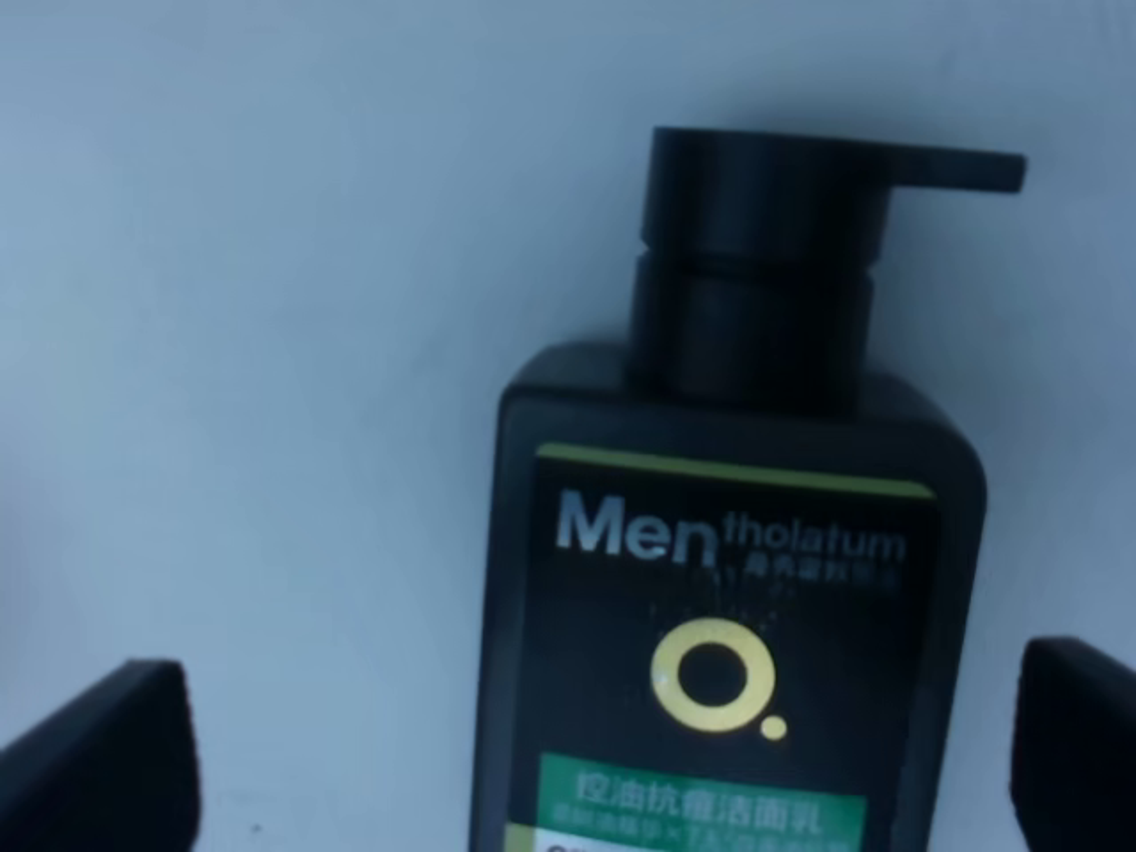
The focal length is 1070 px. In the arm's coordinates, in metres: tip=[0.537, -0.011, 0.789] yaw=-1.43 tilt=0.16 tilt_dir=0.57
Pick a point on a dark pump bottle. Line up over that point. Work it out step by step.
Dark pump bottle: at (735, 531)
Spot straight below the gripper: (615, 600)
Gap right in the picture ≈ 0.017 m
Gap up in the picture ≈ 0.010 m
Picture right, in the arm's axes = (cos(yaw), sin(yaw)) = (cos(-1.43), sin(-1.43)) = (0.140, -0.990)
Picture up, in the arm's axes = (-sin(yaw), cos(yaw)) = (0.990, 0.140)
Move = gap right · picture right + gap up · picture up = 0.017 · (0.140, -0.990) + 0.010 · (0.990, 0.140) = (0.012, -0.015) m
Goal = tip + move = (0.537, -0.011) + (0.012, -0.015) = (0.549, -0.026) m
Distance to move = √(0.012² + (-0.015)²) = 0.019 m
Lined up already (within 0.02 m)? 0.019 < 0.02, so yes
